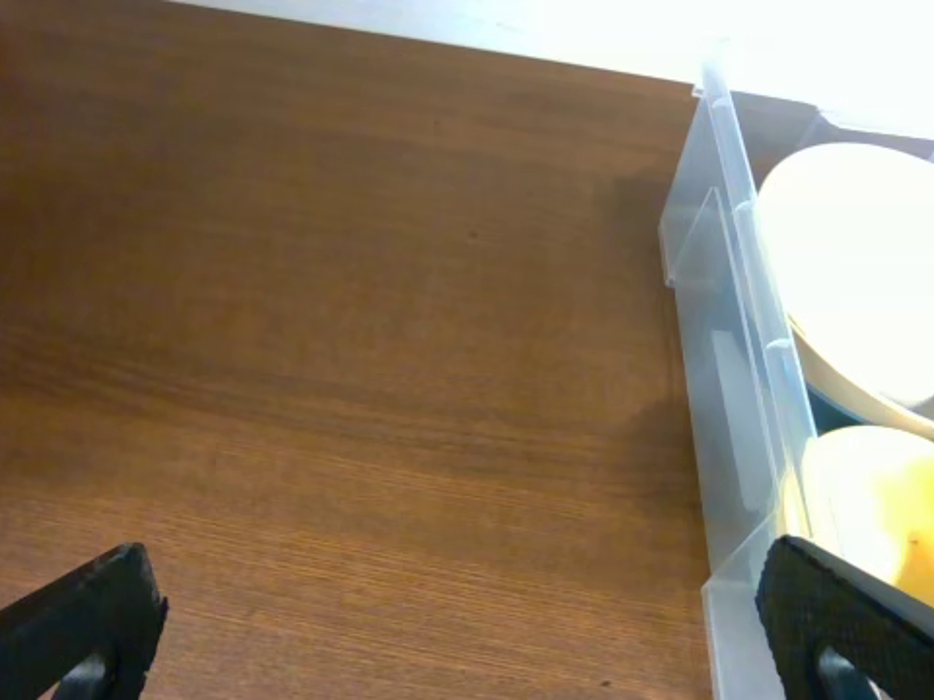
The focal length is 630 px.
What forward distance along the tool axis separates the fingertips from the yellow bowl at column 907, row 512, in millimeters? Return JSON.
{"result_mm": 186}
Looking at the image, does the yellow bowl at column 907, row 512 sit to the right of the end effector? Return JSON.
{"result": true}
